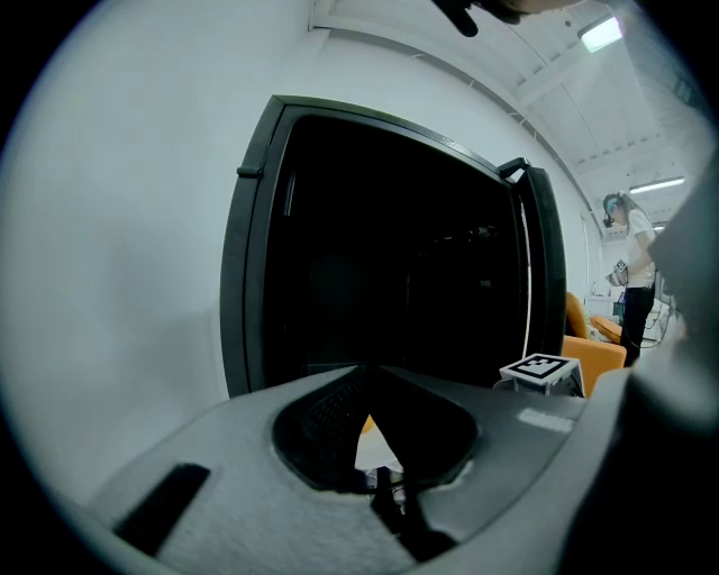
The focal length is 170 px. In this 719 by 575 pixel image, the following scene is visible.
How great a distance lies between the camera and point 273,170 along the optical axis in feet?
0.374

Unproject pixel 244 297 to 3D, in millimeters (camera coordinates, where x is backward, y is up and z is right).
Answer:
(-107, -9, -84)

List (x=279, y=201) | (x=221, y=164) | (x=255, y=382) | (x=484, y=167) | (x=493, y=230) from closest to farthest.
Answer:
(x=255, y=382) → (x=279, y=201) → (x=484, y=167) → (x=493, y=230) → (x=221, y=164)

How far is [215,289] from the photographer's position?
400 millimetres

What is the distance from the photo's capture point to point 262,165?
0.110 metres

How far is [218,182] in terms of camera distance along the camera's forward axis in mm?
368

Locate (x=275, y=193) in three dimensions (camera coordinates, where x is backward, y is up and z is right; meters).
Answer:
(-0.117, 0.072, -0.069)

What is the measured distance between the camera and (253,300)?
0.357 feet

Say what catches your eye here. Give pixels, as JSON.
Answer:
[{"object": "person", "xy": [628, 281]}]

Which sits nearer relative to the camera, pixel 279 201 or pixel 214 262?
pixel 279 201

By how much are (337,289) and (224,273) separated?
32.9 centimetres

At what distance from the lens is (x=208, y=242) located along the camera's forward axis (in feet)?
1.232

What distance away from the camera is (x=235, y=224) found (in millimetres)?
107

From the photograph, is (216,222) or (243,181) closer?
(243,181)

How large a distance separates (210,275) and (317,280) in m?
0.320

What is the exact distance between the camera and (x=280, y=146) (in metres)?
0.115

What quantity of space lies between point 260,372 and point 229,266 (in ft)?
0.265

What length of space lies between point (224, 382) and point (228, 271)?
54.0 cm
